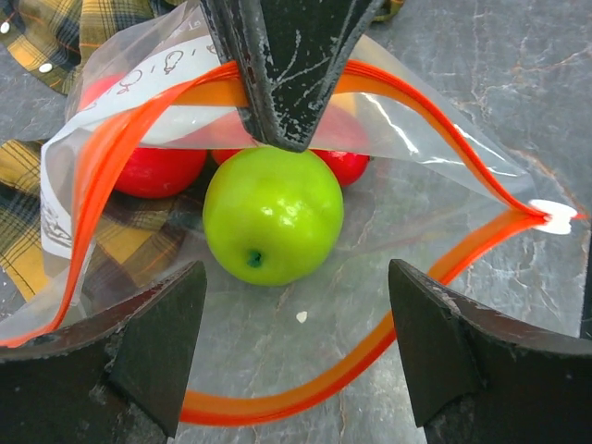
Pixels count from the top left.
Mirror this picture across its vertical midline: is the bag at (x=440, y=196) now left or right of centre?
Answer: left
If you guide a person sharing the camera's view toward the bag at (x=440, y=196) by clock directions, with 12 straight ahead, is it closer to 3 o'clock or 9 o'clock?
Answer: 3 o'clock
